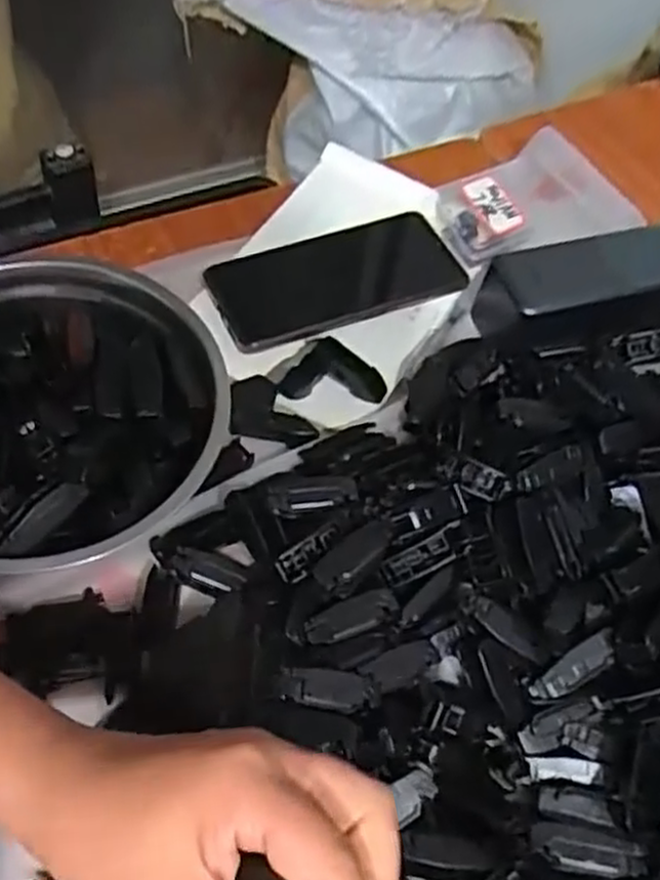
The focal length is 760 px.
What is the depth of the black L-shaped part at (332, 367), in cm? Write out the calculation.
Edge pixels: (275, 381), (387, 387)
Physical span ≈ 7.1 cm
Span in the image = √((387 - 275)² + (387 - 381)²) = 112 px
Distance from the camera = focal length × physical span / span in the image = 760 × 7.1 / 112 = 48.2 cm
